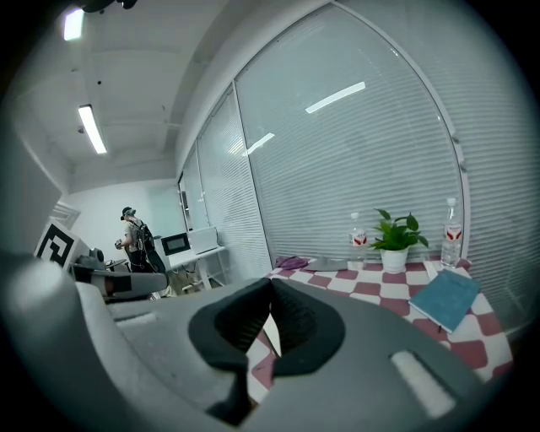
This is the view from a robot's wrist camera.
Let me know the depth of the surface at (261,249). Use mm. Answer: 990 millimetres
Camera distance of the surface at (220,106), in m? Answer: 1.12 metres
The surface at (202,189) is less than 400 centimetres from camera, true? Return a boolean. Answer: true
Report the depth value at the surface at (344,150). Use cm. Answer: 49 centimetres
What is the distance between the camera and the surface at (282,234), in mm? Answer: 833 millimetres
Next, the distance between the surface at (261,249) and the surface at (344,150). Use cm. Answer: 85 centimetres
